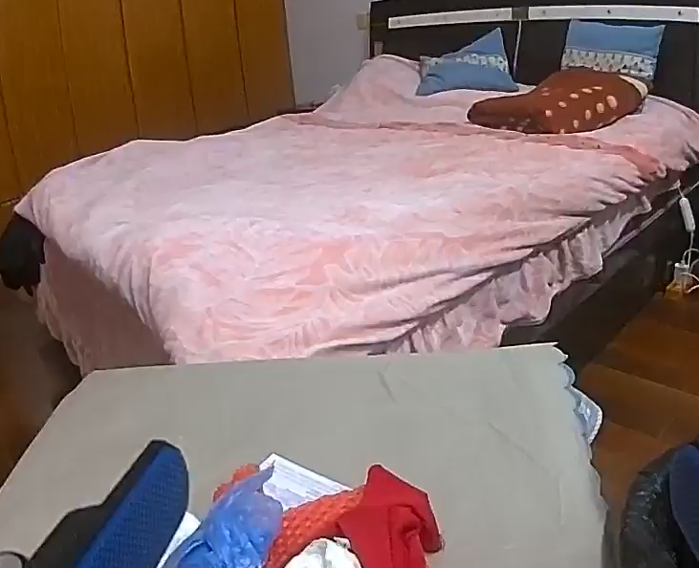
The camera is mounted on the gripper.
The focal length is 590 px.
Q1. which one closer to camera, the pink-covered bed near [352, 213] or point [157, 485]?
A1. Point [157, 485] is the nearer one.

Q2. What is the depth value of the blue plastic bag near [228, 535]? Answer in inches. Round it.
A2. Depth: 14 in.

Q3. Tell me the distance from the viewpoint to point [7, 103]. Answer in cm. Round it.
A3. The camera is 264 cm from point [7, 103].

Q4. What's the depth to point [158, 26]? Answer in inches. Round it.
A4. Roughly 123 in from the viewpoint.

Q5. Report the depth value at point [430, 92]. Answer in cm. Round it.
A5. It's about 242 cm away.

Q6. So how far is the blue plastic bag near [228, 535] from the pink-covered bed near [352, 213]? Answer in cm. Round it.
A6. I get 80 cm.

